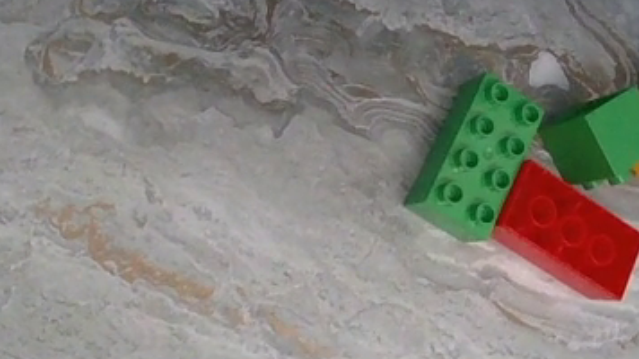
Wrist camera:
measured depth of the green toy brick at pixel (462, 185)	10.9 inches
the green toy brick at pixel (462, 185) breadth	1.4 inches
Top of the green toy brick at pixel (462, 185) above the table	0.9 inches
